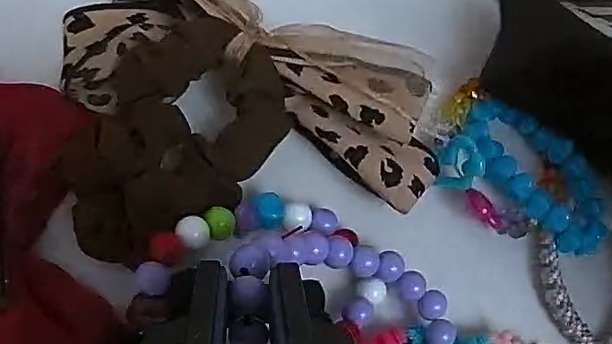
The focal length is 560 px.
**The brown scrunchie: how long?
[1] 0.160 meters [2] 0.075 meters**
2

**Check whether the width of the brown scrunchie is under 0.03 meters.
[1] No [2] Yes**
1

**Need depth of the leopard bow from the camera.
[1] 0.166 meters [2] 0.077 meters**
1

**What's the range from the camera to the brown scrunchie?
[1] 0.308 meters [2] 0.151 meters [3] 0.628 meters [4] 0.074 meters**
2

